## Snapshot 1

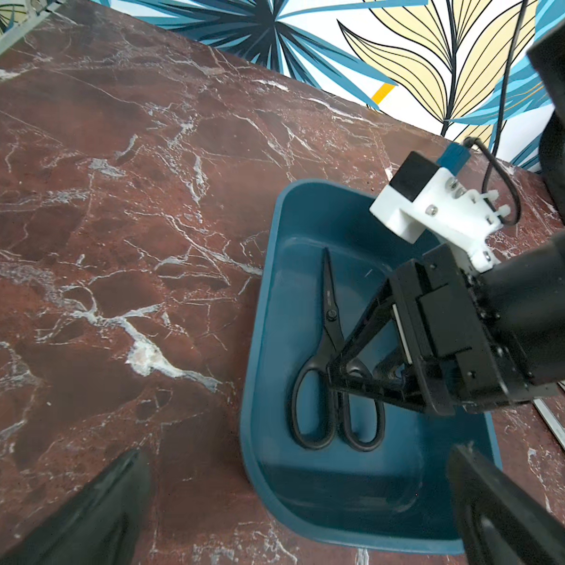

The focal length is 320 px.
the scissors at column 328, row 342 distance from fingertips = 176 millimetres
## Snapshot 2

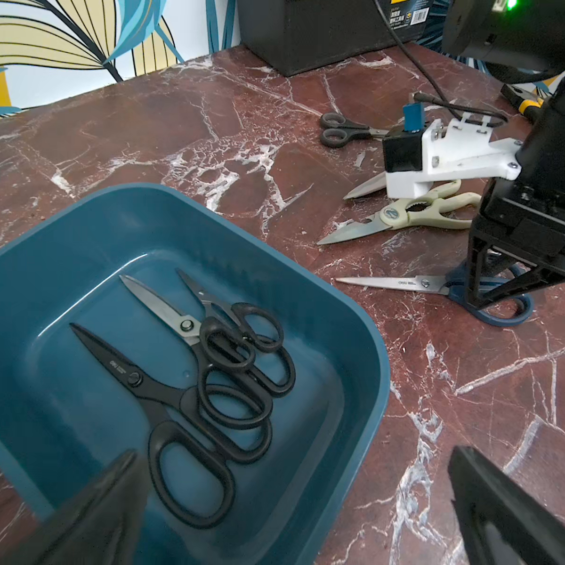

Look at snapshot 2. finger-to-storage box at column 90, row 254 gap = 235 millimetres
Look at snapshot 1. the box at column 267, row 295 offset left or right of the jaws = Left by 20 millimetres
